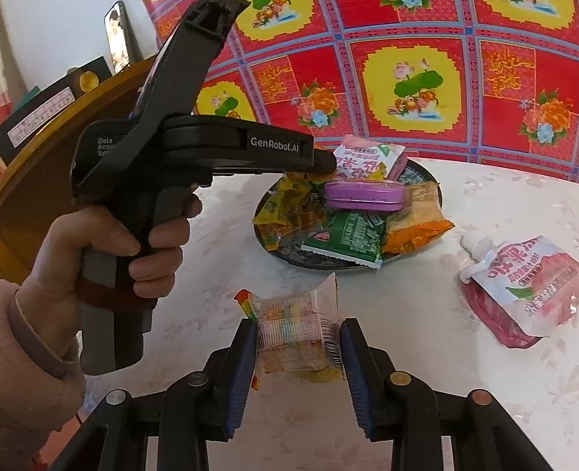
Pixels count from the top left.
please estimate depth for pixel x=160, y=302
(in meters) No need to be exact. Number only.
0.25

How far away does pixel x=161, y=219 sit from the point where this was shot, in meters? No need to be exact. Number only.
0.14

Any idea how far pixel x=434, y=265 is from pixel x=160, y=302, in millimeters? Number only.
253

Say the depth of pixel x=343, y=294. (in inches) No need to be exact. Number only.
8

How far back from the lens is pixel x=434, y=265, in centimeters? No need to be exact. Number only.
19

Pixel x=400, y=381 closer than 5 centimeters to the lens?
no

